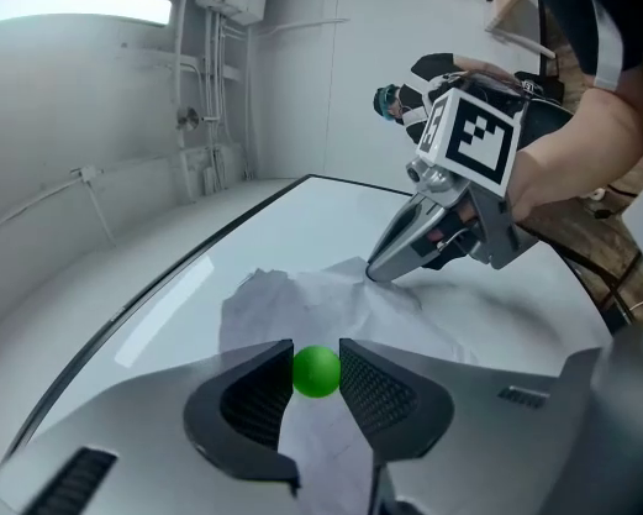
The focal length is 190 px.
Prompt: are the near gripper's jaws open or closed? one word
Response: Open

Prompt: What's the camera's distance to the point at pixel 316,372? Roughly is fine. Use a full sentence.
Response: Judging by eye, the point at pixel 316,372 is 0.1 m from the camera.

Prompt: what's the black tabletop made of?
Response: The tabletop is white, not black; can't be sure of the material

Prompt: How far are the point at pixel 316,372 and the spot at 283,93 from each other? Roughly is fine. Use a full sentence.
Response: Going straight from the point at pixel 316,372 to the spot at 283,93 covers 2.5 m.

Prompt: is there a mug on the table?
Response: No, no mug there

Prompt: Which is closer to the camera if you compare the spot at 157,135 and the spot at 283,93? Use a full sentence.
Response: The spot at 157,135 and the spot at 283,93 differ in depth, and the closer of them is the spot at 157,135.

